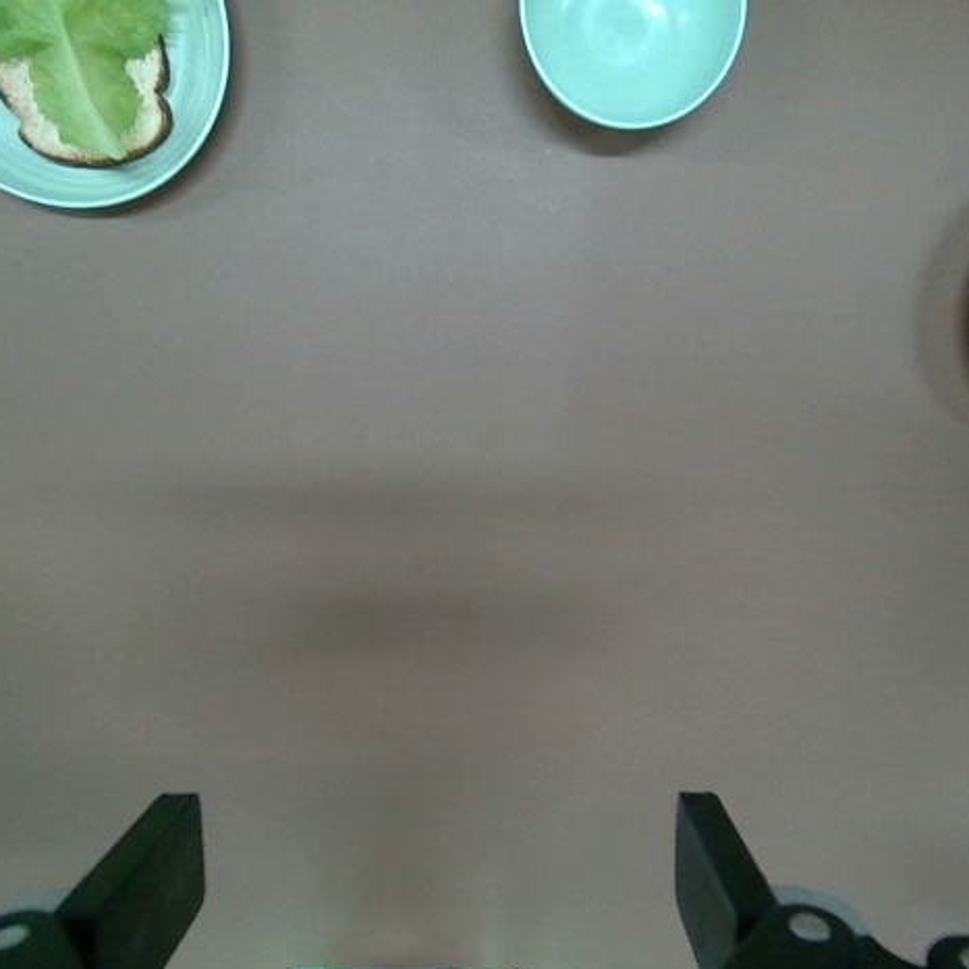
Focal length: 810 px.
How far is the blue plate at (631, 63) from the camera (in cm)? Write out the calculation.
Actual size ~ 11.7 cm
Edge pixels: (534, 64), (731, 64)
Apparent size = 731 - 534 = 197 px
Depth = focal length * actual size / apparent size = 810 * 11.7 / 197 = 48.1 cm
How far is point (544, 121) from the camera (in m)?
0.527
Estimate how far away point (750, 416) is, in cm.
58.4
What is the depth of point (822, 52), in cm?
52.8
